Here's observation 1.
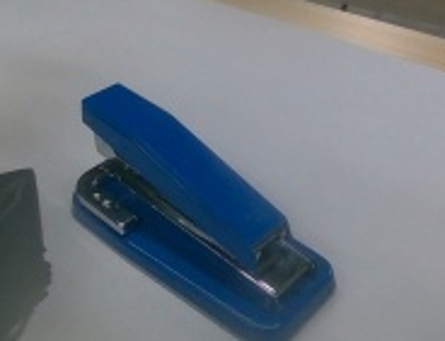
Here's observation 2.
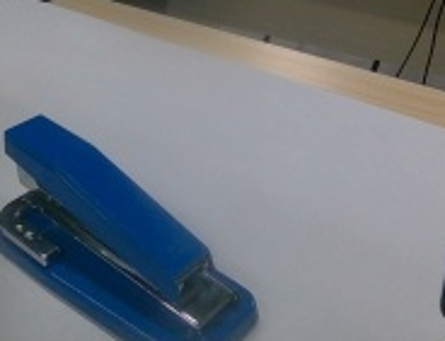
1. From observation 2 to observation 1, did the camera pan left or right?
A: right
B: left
B
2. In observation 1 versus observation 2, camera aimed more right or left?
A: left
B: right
A
